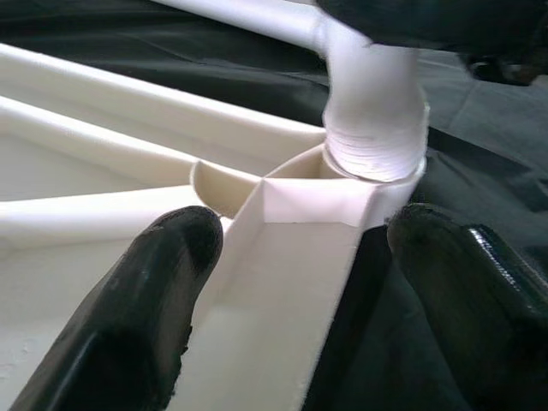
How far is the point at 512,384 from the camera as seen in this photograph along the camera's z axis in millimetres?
60

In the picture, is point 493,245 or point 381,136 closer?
point 493,245

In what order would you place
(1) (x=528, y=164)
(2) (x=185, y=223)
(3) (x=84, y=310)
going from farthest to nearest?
(1) (x=528, y=164) → (2) (x=185, y=223) → (3) (x=84, y=310)

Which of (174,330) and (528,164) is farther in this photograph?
(528,164)

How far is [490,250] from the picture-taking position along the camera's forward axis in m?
0.07

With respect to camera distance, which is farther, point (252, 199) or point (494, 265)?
point (252, 199)

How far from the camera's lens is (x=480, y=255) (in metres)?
0.07

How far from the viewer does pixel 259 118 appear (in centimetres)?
28.2

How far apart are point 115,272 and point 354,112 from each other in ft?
0.52

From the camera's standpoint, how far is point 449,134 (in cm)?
31.9

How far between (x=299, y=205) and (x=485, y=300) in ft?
0.51

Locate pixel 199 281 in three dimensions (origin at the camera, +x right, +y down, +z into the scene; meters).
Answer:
(-0.019, 0.020, 0.087)

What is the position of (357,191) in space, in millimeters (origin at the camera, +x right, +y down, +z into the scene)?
(48, -7, 209)

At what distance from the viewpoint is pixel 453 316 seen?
72 millimetres

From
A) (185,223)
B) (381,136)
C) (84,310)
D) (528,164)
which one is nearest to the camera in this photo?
(84,310)

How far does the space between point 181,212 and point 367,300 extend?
5.56 inches

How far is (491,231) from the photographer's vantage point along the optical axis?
0.07 m

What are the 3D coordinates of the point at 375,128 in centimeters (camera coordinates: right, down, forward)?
(5.5, -4.1, 19.3)

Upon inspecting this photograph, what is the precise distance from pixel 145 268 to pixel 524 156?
32.7 cm

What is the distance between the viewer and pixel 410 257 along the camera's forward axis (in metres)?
0.09

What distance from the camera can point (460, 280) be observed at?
0.227 ft

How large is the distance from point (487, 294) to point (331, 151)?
16.3 cm
